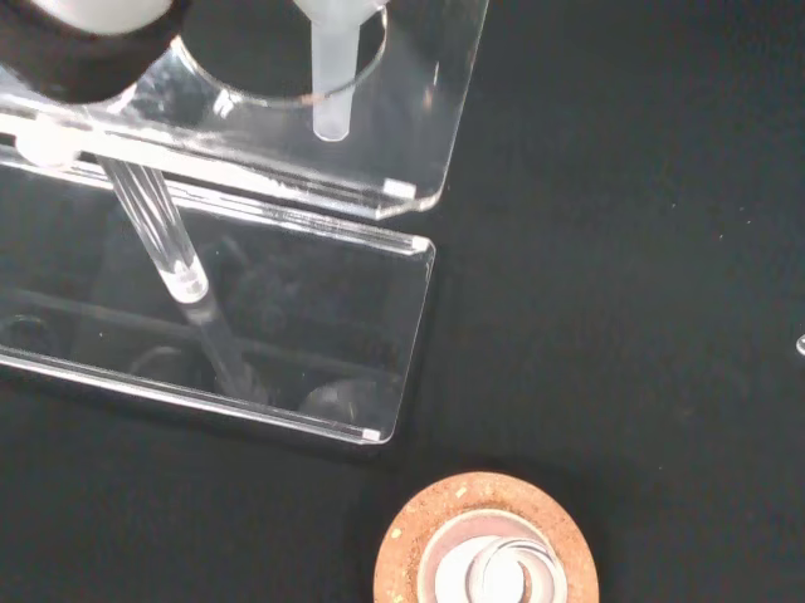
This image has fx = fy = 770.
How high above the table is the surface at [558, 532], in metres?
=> 0.031 meters
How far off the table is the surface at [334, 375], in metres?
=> 0.000 meters
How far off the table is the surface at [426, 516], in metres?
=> 0.029 meters
